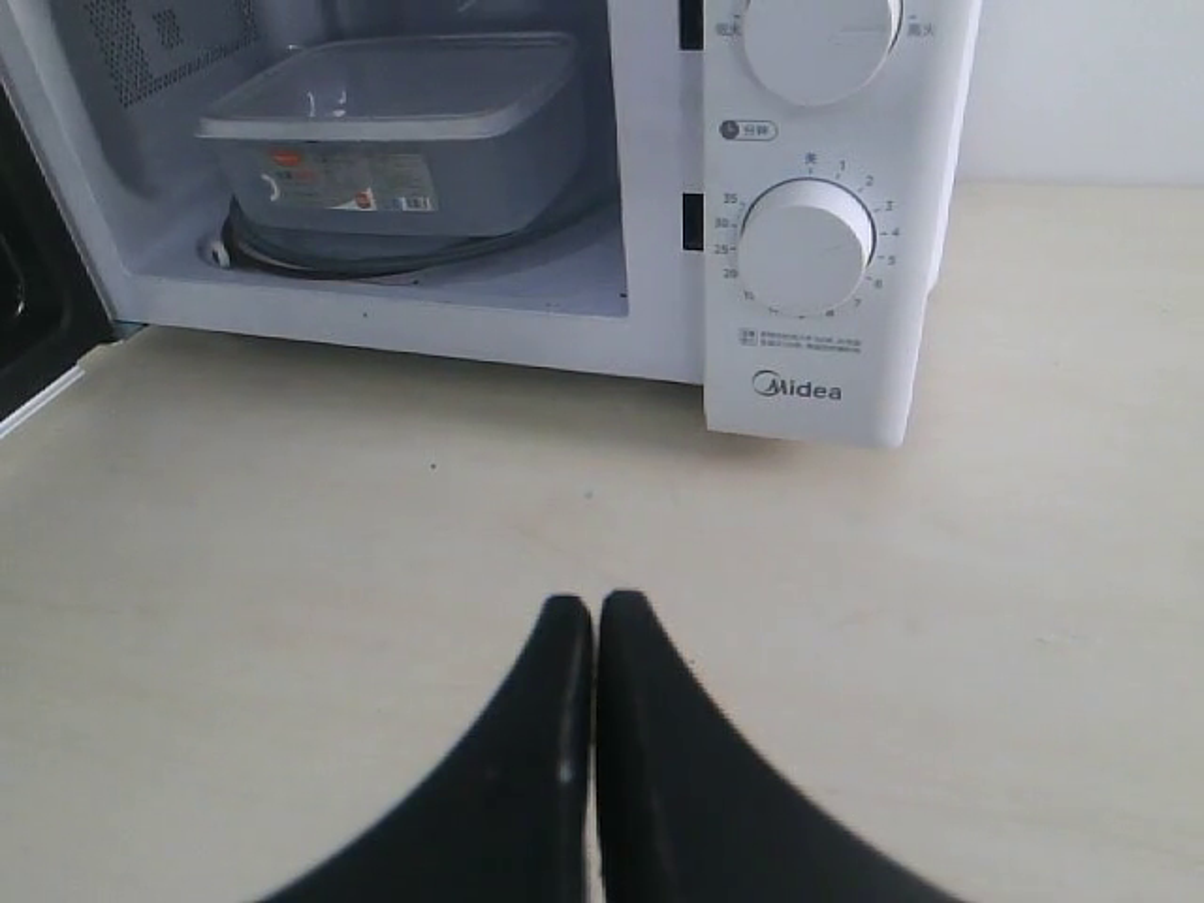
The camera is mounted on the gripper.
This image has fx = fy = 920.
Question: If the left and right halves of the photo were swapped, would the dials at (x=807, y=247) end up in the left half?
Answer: yes

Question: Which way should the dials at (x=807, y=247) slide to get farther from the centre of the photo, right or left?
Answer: right

